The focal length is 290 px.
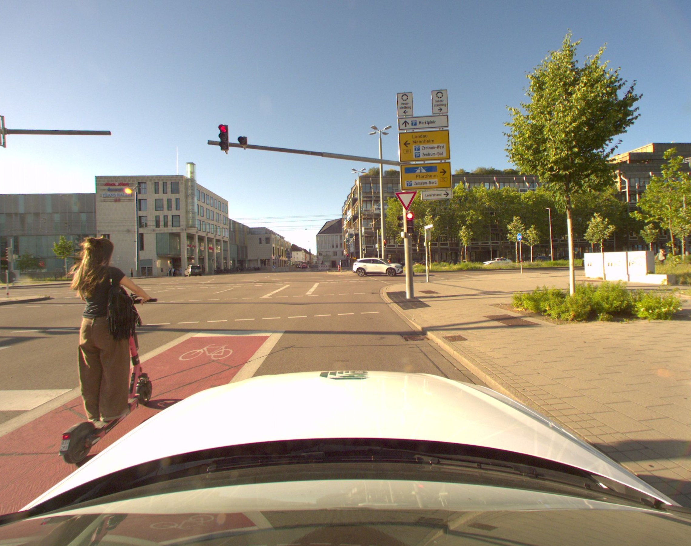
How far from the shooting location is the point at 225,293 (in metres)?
15.0

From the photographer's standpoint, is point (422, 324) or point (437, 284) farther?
point (437, 284)

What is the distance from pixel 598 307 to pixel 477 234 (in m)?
53.6

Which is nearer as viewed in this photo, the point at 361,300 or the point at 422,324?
the point at 422,324

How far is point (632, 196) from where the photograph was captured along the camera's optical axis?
70711 millimetres

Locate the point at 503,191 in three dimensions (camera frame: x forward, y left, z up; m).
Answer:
(59.10, -31.79, 16.17)

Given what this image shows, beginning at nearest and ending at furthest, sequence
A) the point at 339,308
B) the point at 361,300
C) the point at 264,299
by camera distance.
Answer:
1. the point at 339,308
2. the point at 361,300
3. the point at 264,299

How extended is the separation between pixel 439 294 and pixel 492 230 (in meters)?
65.8

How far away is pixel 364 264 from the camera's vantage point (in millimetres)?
25973

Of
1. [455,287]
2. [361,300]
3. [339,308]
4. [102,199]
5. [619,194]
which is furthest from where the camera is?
[619,194]

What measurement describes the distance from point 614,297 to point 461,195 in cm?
5485

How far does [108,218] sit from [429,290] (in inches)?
2779

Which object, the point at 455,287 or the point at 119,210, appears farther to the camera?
the point at 119,210

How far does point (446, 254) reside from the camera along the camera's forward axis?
7196 cm

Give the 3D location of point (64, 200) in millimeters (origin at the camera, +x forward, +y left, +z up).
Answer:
(58079, 57465, 14585)

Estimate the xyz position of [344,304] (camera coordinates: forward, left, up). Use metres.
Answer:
(10.05, 0.07, -1.07)

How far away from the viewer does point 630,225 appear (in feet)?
224

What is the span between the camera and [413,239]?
62155 millimetres

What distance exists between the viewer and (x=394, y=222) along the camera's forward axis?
187 ft

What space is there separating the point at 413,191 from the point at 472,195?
5218 cm

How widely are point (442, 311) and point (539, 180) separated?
415 centimetres

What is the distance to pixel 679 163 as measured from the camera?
17.9 metres

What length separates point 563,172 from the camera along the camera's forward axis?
7181 millimetres
